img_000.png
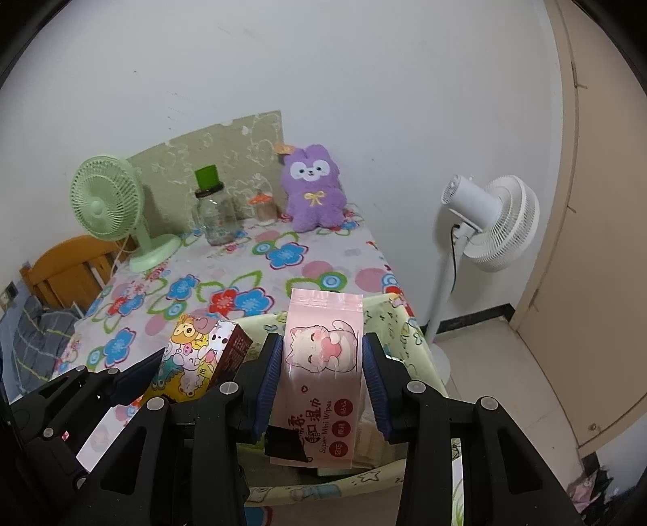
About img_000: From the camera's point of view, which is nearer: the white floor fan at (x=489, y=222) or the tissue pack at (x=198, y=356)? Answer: The tissue pack
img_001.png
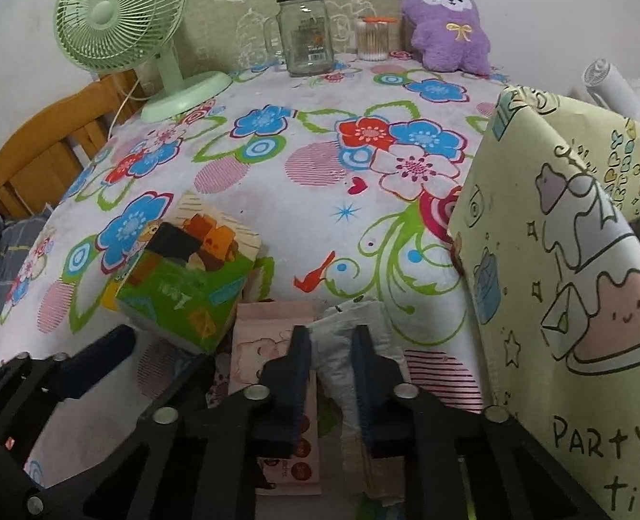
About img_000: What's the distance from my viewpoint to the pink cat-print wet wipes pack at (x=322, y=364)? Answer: Approx. 11.2 cm
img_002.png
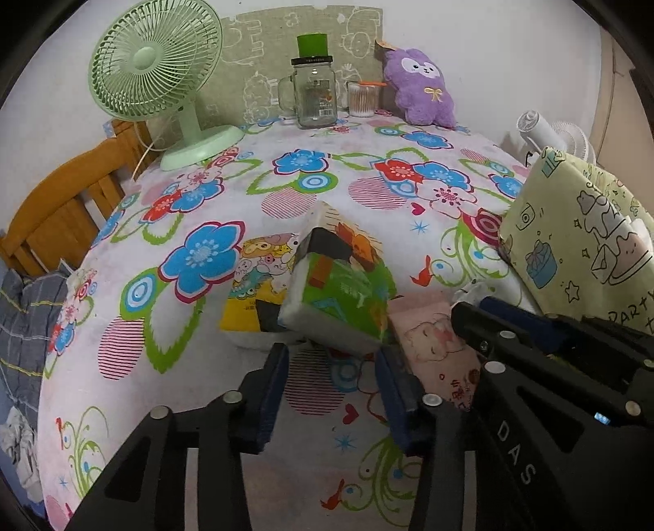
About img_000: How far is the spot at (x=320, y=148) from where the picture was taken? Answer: Approx. 55.9 cm
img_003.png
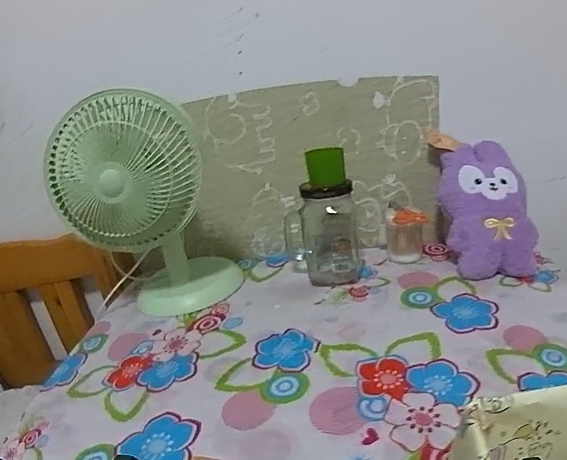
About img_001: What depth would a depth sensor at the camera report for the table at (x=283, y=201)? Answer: Approx. 20.4 cm
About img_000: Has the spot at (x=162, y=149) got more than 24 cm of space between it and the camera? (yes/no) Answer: Yes
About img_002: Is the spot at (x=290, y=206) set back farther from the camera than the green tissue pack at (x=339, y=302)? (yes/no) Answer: Yes
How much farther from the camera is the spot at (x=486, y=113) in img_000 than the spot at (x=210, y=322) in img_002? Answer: 36.5 cm
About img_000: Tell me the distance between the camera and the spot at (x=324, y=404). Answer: Approx. 10.4 cm
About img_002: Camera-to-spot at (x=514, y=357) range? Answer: Approx. 7.2 cm
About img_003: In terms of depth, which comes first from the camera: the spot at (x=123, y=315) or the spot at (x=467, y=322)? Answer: The spot at (x=467, y=322)
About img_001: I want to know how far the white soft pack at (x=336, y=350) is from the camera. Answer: Approx. 12.0 cm
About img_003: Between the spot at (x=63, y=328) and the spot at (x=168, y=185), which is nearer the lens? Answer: The spot at (x=168, y=185)
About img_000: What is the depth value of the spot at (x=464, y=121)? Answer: Approx. 54.0 cm
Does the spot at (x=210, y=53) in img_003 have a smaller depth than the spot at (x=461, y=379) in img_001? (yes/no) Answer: No
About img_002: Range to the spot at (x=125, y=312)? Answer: Approx. 15.8 cm
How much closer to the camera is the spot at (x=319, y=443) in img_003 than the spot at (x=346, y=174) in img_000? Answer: 31.0 cm
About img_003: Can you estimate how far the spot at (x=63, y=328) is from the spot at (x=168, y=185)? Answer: Approx. 52.0 cm
